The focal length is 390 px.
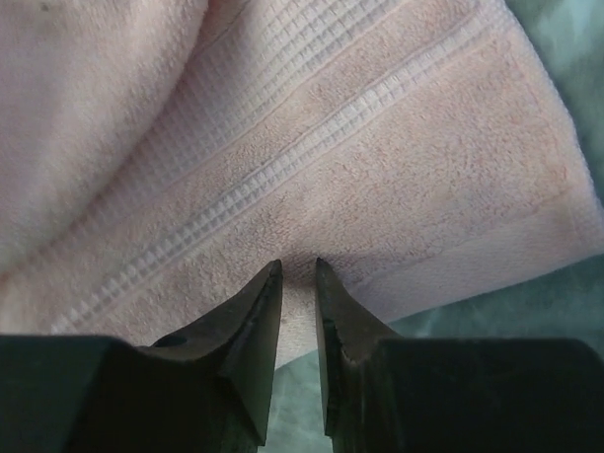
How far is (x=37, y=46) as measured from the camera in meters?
0.130

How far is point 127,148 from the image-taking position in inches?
5.21

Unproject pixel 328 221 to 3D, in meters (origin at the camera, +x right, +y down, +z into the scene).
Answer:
(0.009, -0.002, 0.128)

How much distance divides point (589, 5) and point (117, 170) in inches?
5.85

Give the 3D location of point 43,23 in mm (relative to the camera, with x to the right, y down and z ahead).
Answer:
(-85, -67, 127)

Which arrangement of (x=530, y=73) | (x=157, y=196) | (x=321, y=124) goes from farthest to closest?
(x=157, y=196)
(x=321, y=124)
(x=530, y=73)

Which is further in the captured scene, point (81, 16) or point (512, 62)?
point (81, 16)

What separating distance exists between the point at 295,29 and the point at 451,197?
0.068m

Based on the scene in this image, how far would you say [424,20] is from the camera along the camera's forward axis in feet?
0.342

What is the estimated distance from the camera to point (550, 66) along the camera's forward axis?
0.323 feet

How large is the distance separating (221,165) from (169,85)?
30 mm

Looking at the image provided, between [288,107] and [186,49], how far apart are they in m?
0.035

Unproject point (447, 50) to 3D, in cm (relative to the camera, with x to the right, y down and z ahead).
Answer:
(4.0, -4.9, 10.5)

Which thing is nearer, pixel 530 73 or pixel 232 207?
pixel 530 73

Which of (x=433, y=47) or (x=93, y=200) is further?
(x=93, y=200)

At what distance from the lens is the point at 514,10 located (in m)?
0.099

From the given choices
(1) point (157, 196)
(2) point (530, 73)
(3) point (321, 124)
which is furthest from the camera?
(1) point (157, 196)

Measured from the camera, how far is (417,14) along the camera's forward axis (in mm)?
104

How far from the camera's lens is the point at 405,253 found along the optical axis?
0.124 meters

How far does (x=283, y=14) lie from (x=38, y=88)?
0.288 feet

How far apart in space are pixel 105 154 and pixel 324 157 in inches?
2.88

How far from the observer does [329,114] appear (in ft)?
0.391

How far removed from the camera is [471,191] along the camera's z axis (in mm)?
112
